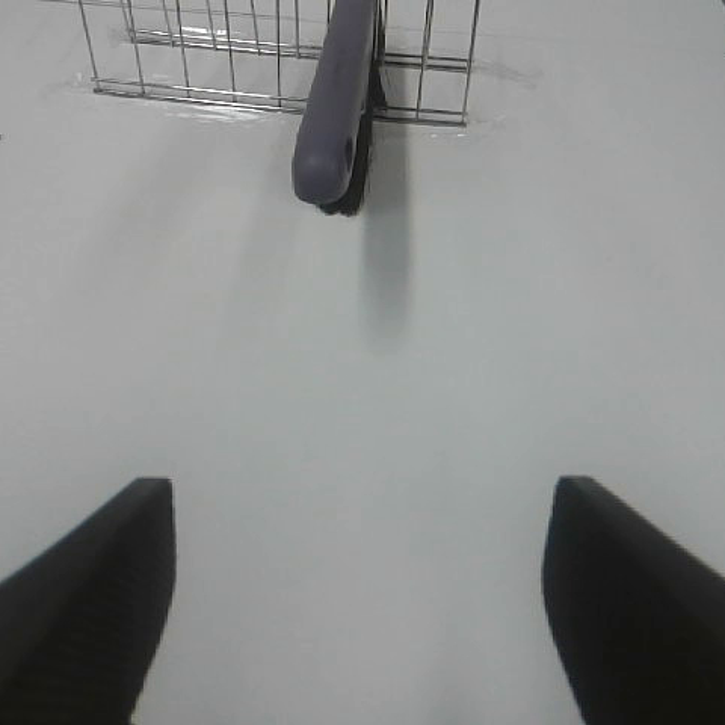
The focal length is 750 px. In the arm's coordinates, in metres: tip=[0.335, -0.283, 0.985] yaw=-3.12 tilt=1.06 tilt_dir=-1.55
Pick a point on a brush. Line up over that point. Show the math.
Brush: at (339, 106)
Spot straight below the gripper: below the picture
Error right in the picture ≈ -0.006 m
Error up in the picture ≈ 0.268 m
Picture right, in the arm's axes = (cos(yaw), sin(yaw)) = (cos(-3.12), sin(-3.12)) = (-1.000, -0.022)
Picture up, in the arm's axes = (-sin(yaw), cos(yaw)) = (0.022, -1.000)
Move = error right · picture right + error up · picture up = -0.006 · (-1.000, -0.022) + 0.268 · (0.022, -1.000) = (0.012, -0.268) m
New position = tip + move = (0.335, -0.283) + (0.012, -0.268) = (0.347, -0.551) m
Distance to move = √(0.012² + (-0.268)²) = 0.268 m
Already lined up (within 0.02 m)? 0.268 ≥ 0.02, so no
